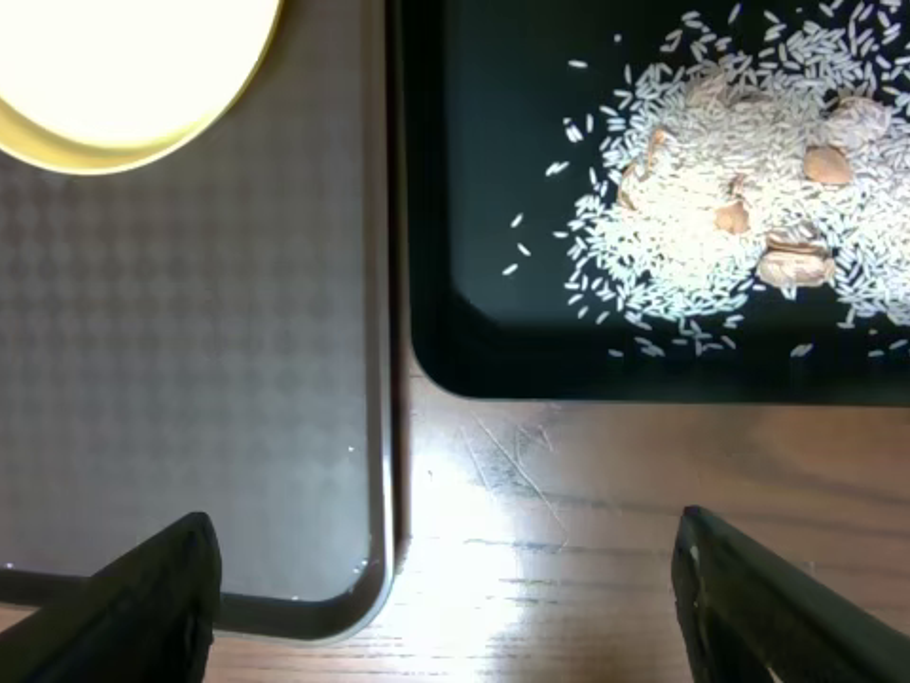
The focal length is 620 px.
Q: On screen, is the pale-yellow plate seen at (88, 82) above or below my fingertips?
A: Above.
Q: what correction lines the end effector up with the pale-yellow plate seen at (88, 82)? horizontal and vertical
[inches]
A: Left: 6.3 inches / up: 2.4 inches.
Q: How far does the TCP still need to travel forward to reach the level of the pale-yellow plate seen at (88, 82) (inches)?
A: About 9.0 inches.
